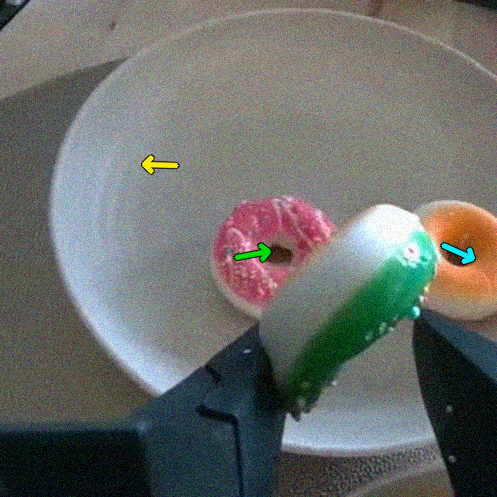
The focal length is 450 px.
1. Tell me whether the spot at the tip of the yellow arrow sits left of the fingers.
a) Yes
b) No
a
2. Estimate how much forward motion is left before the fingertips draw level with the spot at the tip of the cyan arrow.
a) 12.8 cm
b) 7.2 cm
b
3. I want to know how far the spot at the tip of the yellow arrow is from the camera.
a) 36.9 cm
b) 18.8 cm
b
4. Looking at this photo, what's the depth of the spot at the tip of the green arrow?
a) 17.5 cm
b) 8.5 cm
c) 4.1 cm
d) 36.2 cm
a
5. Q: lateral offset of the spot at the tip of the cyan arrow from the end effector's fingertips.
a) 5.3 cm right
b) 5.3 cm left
a
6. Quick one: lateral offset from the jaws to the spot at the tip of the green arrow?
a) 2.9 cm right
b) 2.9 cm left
b
